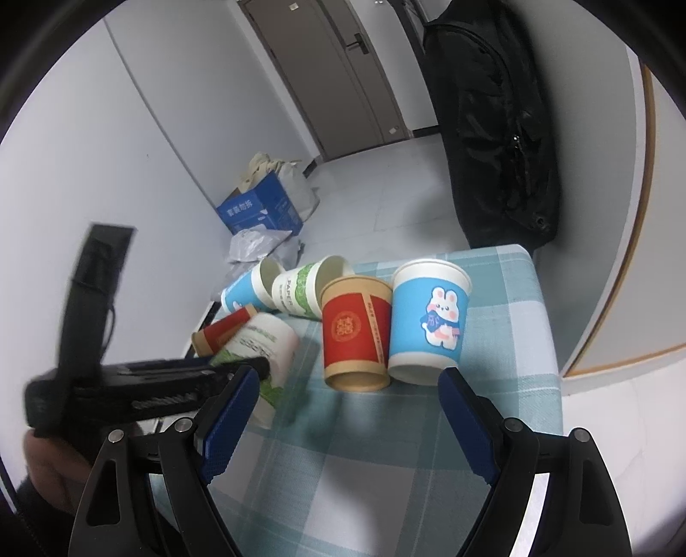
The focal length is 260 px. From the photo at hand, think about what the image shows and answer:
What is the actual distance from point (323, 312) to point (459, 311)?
107mm

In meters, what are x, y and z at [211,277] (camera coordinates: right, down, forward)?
(-0.644, -0.091, 1.112)

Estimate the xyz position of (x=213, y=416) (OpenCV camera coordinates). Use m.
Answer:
(-0.045, 0.039, 0.073)

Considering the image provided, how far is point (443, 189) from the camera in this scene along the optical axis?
115.0 cm

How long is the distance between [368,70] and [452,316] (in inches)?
87.43

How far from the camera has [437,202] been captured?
3.560ft

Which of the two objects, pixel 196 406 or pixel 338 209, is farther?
pixel 338 209

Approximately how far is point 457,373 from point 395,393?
10.9cm

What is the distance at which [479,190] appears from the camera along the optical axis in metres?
0.308

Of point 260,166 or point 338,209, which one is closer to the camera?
point 260,166

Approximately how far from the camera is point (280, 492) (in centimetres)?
16.8

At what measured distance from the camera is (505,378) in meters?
0.166

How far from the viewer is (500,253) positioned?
0.247m

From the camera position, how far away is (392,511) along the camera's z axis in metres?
0.134

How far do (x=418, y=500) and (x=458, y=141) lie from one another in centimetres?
38.4

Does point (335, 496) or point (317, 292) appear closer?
point (335, 496)

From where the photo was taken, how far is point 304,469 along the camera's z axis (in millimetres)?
178

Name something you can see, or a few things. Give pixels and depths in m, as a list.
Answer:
- upright blue bunny cup (429, 321): 0.167 m
- upright red cup (357, 332): 0.189 m
